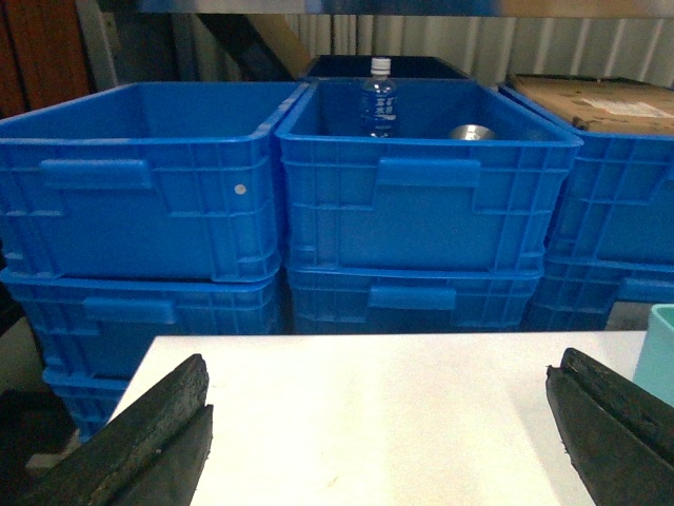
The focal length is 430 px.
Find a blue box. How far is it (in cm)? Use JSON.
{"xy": [97, 327], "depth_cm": 51.0}
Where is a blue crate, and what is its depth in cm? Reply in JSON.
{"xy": [424, 200], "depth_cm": 46.0}
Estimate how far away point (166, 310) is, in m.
0.475
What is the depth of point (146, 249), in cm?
45.8
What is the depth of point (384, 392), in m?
0.416
